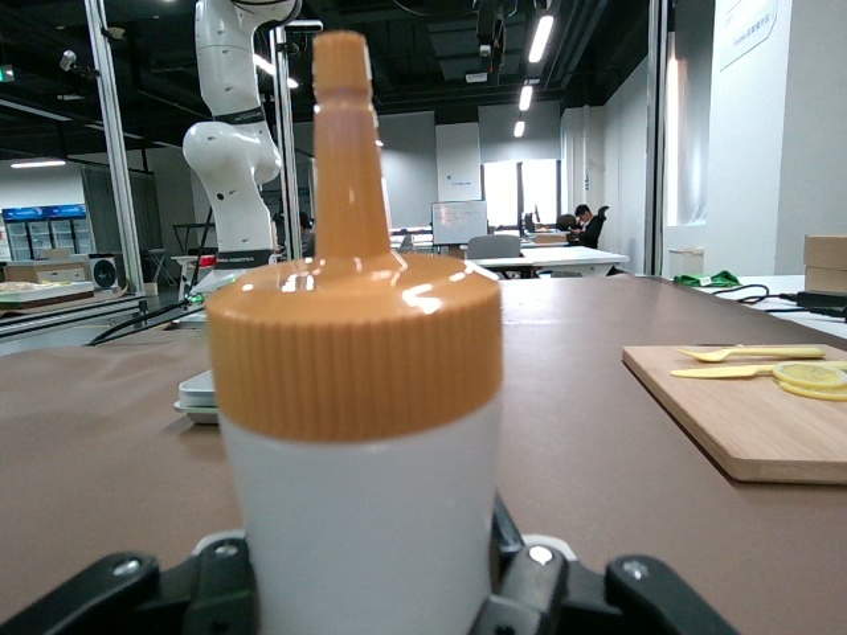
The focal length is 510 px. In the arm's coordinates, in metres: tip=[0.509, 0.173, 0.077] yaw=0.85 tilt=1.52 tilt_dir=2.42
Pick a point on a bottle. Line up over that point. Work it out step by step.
Bottle: at (357, 503)
Spot straight below the gripper: below the picture
Offset right in the picture ≈ 0.000 m
Offset up in the picture ≈ -0.070 m (measured in the arm's xy plane; from this camera angle, the point appears above the landing spot)
Picture right, in the arm's axes = (cos(yaw), sin(yaw)) = (cos(0.85), sin(0.85)) = (0.660, 0.751)
Picture up, in the arm's axes = (-sin(yaw), cos(yaw)) = (-0.751, 0.660)
Move = offset right · picture right + offset up · picture up = 0.000 · (0.660, 0.751) + (-0.070) · (-0.751, 0.660) = (0.053, -0.046) m
New position = tip + move = (0.509, 0.173) + (0.053, -0.046) = (0.562, 0.127) m
Length of the move = √(0.053² + (-0.046)²) = 0.070 m
Lined up already (within 0.02 m)? 0.070 ≥ 0.02, so no
